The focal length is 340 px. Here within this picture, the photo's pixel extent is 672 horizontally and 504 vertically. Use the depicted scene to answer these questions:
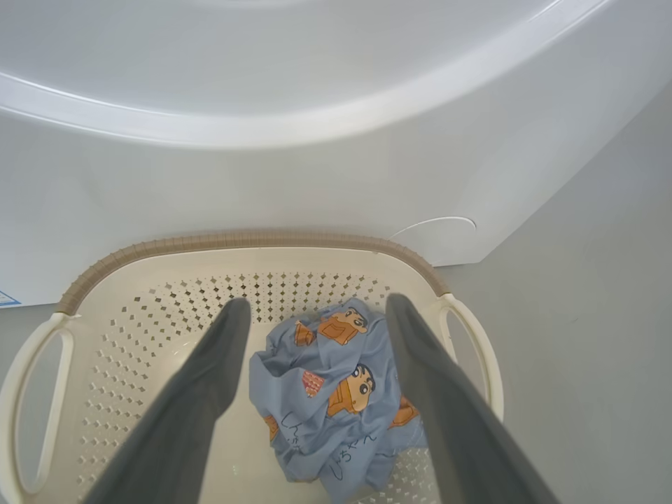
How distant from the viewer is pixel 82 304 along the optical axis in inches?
9.22

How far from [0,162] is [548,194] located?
0.434 m

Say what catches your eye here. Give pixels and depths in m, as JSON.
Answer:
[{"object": "blue garment", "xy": [336, 392], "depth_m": 0.289}]

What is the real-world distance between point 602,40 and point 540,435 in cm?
39.0

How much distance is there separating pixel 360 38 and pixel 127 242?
22.4 centimetres

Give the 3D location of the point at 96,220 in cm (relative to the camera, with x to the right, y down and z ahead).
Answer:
(-16.9, -2.2, 23.5)

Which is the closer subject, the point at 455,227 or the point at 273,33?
the point at 273,33

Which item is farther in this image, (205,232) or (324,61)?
(205,232)

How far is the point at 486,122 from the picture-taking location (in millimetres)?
234

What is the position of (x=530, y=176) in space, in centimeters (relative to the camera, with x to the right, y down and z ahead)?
(17.3, -6.8, 30.6)

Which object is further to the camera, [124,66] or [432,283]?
[432,283]

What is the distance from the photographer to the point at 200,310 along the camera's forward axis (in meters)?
0.342

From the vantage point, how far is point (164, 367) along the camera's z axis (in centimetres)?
34.6

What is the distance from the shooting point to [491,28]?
0.191 m

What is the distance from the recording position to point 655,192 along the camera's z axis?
26.34 inches

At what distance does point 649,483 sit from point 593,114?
1.392 feet

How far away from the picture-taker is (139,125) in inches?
7.43

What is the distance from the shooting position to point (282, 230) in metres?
0.297
